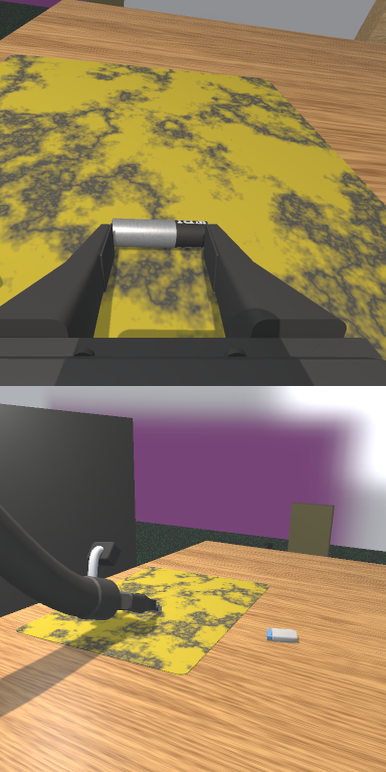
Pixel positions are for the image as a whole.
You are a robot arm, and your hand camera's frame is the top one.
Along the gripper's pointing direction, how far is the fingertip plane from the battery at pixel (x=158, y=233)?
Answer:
0.6 centimetres
